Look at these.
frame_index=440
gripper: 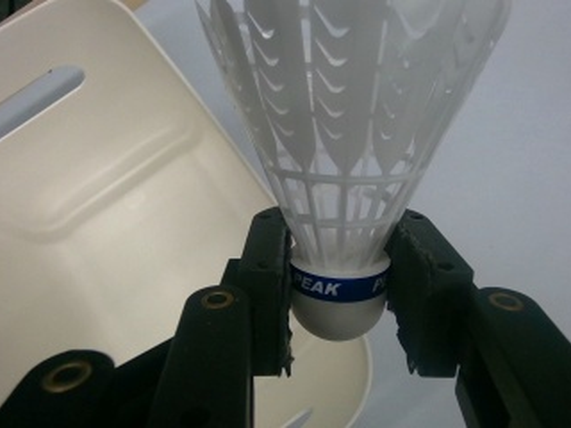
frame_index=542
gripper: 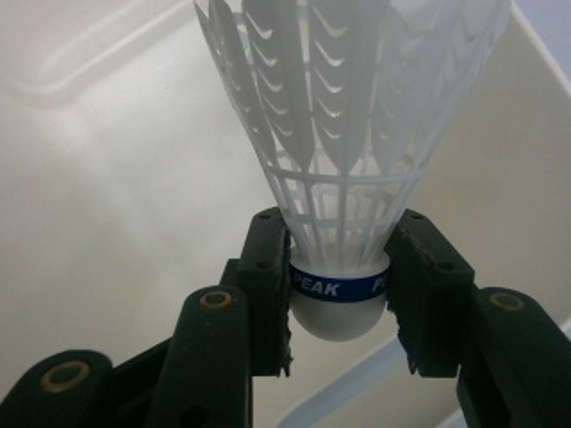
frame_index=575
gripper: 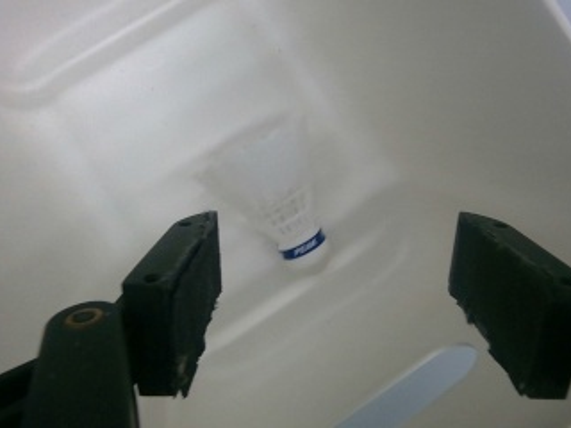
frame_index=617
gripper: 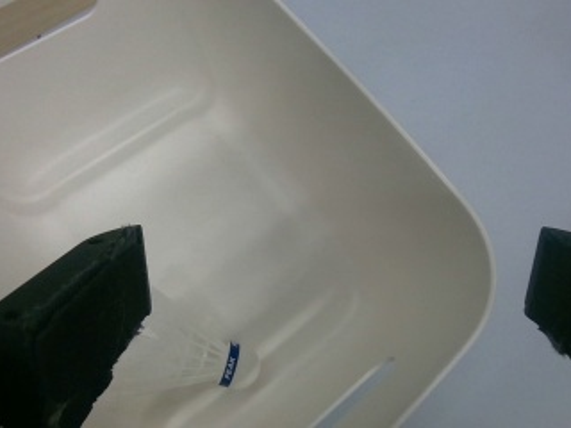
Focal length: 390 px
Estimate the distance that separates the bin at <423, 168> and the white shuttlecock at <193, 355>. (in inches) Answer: 7.5 inches
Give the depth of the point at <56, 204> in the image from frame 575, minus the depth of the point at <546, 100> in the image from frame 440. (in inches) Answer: -3.9 inches
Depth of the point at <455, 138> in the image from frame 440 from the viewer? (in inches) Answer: 12.7 inches
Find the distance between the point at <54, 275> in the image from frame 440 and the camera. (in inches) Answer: 12.8 inches
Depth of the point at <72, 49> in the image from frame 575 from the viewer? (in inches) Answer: 9.1 inches
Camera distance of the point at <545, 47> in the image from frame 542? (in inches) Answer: 9.5 inches
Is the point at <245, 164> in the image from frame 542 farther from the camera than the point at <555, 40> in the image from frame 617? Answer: Nope
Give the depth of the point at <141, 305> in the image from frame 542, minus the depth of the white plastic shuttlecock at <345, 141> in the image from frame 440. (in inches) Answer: 7.1 inches
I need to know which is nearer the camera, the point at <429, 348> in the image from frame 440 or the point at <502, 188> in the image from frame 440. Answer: The point at <429, 348> in the image from frame 440
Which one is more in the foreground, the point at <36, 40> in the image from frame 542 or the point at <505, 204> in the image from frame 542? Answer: The point at <505, 204> in the image from frame 542
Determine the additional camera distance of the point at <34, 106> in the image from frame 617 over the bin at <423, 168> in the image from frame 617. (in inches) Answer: 4.5 inches
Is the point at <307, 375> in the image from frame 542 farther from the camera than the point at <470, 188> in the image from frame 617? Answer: Nope
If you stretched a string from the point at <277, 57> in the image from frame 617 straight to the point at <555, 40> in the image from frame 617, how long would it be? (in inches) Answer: 12.0 inches
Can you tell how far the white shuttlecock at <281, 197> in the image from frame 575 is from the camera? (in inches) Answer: 8.8 inches
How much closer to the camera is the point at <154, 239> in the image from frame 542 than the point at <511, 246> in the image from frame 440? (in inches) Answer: 2.5 inches
